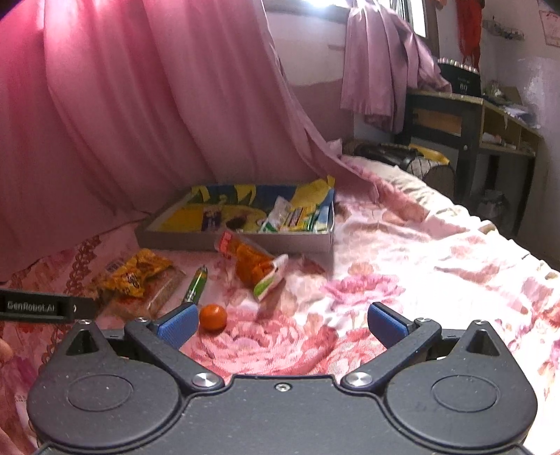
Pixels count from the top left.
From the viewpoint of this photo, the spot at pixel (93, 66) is 37 cm away.
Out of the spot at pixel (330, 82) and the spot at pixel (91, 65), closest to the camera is the spot at pixel (91, 65).
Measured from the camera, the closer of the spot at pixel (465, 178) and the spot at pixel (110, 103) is the spot at pixel (110, 103).
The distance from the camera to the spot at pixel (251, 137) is 60 cm.
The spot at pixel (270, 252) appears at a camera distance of 41 cm.
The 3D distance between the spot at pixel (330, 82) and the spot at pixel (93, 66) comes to 70 cm.
